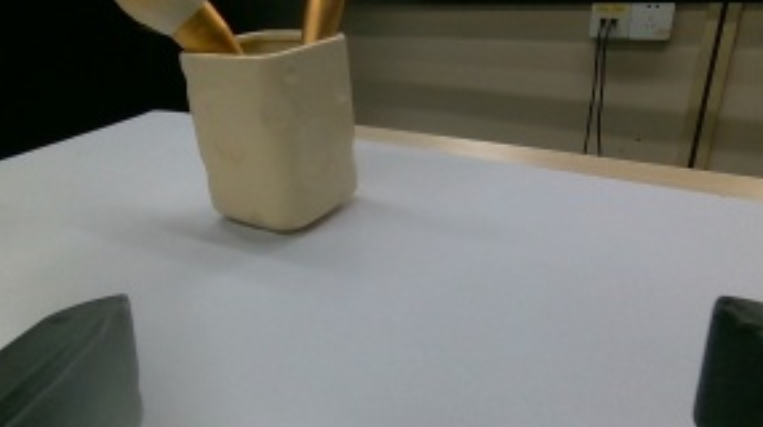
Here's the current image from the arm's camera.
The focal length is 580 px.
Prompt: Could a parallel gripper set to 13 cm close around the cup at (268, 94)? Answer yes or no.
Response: yes

